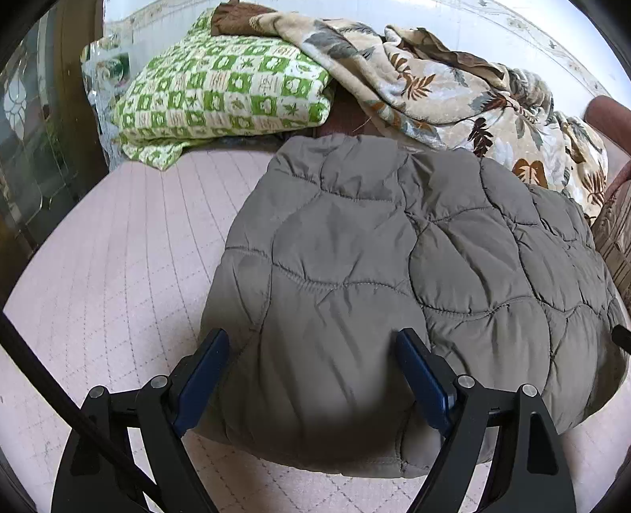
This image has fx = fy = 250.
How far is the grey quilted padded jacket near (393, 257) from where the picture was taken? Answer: 15.1 centimetres
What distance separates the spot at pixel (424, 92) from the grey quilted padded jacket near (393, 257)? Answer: 42.7 centimetres
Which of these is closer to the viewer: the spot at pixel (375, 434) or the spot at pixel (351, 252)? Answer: the spot at pixel (375, 434)
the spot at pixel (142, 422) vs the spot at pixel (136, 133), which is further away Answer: the spot at pixel (136, 133)
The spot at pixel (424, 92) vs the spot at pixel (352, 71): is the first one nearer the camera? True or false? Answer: false
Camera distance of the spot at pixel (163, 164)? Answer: 40.2 centimetres
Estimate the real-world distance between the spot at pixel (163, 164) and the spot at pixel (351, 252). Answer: 45.4 centimetres
